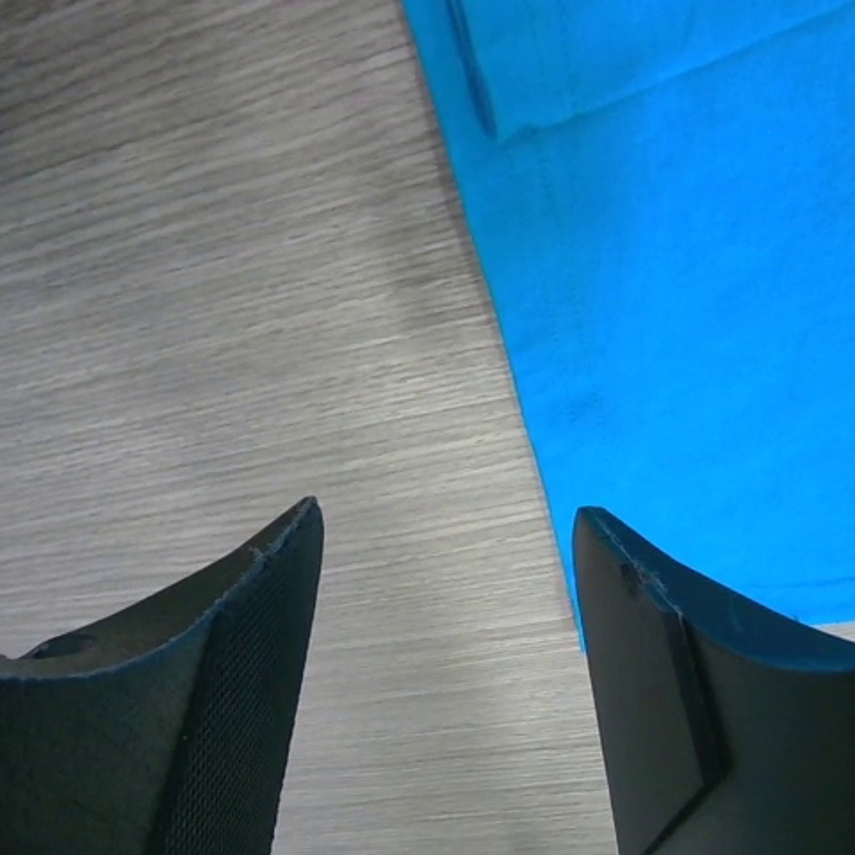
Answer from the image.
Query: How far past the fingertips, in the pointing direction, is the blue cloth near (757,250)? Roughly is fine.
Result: 6 cm
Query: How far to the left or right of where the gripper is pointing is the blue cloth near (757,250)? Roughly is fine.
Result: right 7 cm
